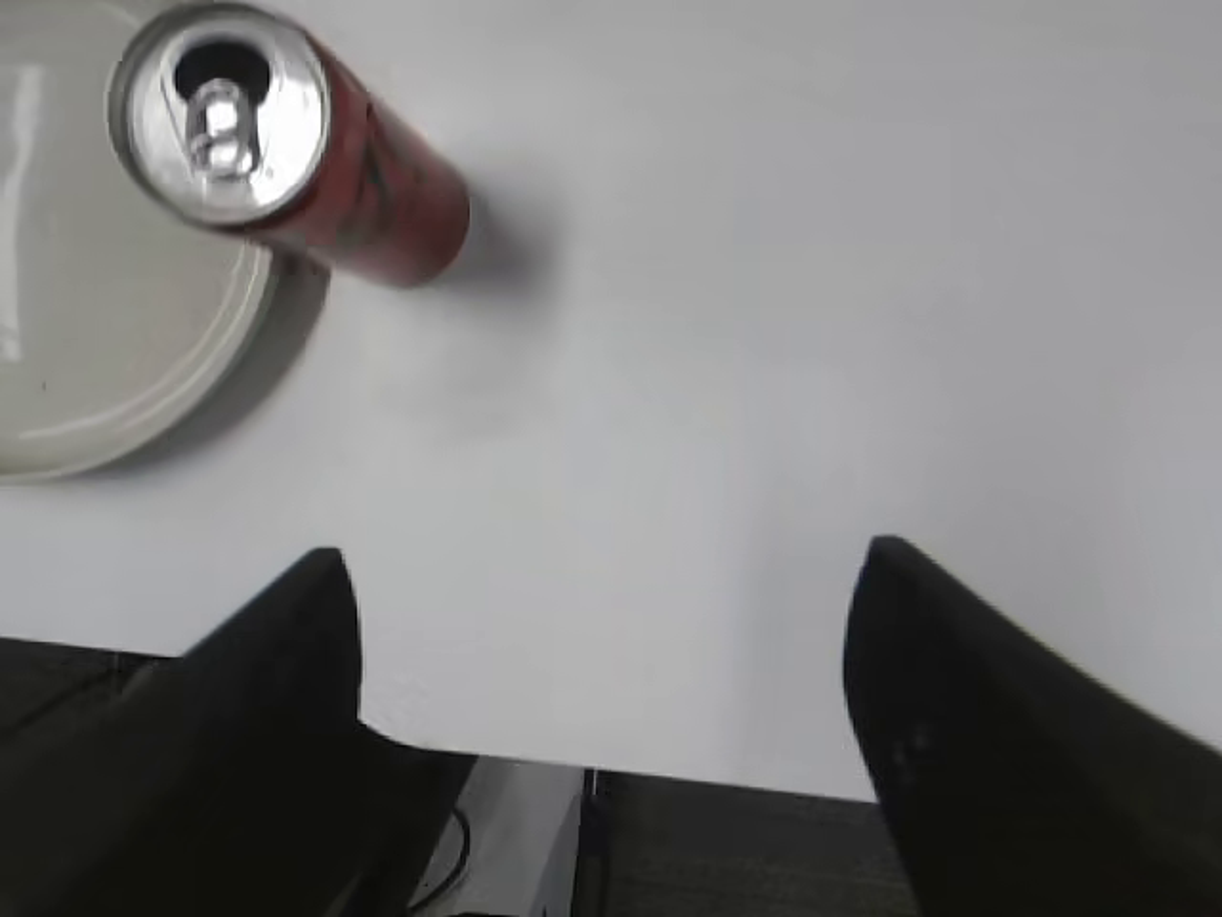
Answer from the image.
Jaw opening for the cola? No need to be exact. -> Roughly 48 millimeters.
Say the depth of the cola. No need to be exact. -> Depth: 222 millimeters.
